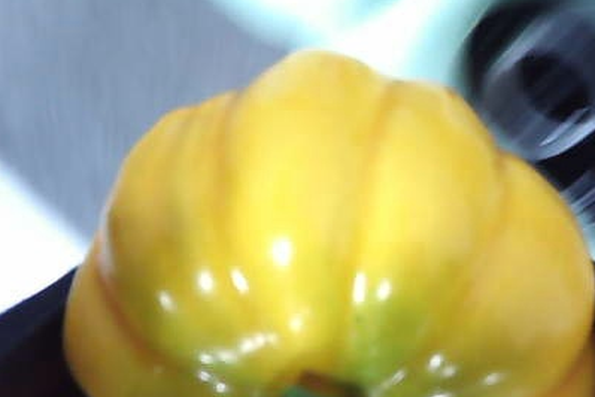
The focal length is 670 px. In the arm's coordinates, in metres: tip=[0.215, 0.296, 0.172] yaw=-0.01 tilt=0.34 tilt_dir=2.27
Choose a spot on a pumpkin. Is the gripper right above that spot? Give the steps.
Pumpkin: at (336, 276)
Spot straight below the gripper: (337, 269)
Gap right in the image ≈ 0.009 m
Gap up in the image ≈ 0.016 m
Image right, in the arm's axes = (cos(yaw), sin(yaw)) = (cos(-0.01), sin(-0.01)) = (1.000, -0.010)
Image up, in the arm's axes = (-sin(yaw), cos(yaw)) = (0.010, 1.000)
Move = gap right × image right + gap up × image up = 0.009 × (1.000, -0.010) + 0.016 × (0.010, 1.000) = (0.009, 0.016) m
Goal = tip + move = (0.215, 0.296) + (0.009, 0.016) = (0.224, 0.312) m
Distance to move = √(0.009² + 0.016²) = 0.018 m
Lined up (within 0.02 m)? 0.018 < 0.02, so yes
